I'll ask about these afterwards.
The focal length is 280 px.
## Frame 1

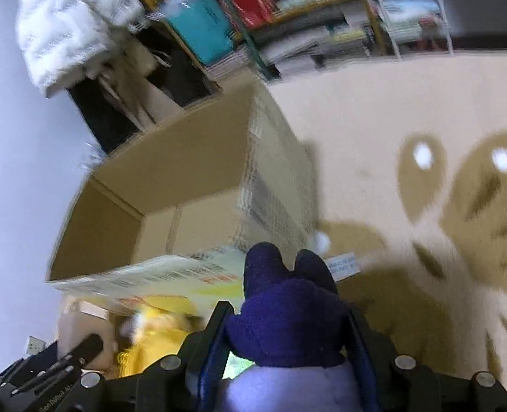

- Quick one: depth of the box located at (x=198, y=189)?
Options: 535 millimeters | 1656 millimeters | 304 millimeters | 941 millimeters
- 304 millimeters
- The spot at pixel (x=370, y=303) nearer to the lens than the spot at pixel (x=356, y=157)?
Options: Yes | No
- Yes
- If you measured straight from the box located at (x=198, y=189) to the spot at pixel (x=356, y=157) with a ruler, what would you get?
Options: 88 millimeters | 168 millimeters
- 168 millimeters
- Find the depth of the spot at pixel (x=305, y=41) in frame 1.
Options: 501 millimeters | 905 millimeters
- 905 millimeters
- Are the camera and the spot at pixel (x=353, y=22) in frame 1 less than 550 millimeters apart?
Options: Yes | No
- No
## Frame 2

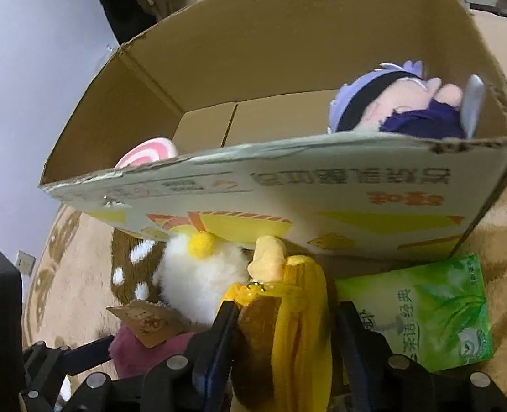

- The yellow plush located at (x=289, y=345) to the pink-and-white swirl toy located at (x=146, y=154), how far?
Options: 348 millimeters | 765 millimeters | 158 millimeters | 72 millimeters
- 158 millimeters
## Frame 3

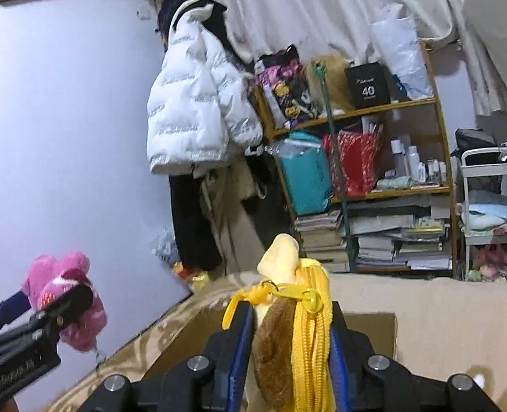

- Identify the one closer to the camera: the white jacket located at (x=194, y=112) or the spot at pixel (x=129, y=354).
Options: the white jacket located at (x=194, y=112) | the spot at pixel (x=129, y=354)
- the spot at pixel (x=129, y=354)
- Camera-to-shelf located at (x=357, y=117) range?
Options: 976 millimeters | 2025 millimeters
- 976 millimeters
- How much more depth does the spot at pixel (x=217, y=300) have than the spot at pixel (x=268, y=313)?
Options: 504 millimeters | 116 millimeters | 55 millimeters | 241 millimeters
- 504 millimeters
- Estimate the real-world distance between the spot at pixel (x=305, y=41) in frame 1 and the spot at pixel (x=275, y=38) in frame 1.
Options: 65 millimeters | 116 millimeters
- 116 millimeters
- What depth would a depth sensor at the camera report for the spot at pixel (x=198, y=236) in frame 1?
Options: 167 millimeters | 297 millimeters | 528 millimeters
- 297 millimeters
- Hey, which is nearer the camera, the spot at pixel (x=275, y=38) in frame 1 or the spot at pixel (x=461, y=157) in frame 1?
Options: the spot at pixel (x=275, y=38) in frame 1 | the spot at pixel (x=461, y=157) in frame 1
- the spot at pixel (x=461, y=157) in frame 1
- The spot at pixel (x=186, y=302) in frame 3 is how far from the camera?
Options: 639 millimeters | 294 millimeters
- 639 millimeters
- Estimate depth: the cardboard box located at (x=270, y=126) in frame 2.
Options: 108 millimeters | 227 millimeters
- 227 millimeters
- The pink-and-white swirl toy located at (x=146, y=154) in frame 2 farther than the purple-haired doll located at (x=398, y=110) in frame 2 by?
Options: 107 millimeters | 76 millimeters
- 76 millimeters
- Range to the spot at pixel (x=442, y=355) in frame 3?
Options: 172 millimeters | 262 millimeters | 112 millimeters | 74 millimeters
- 262 millimeters
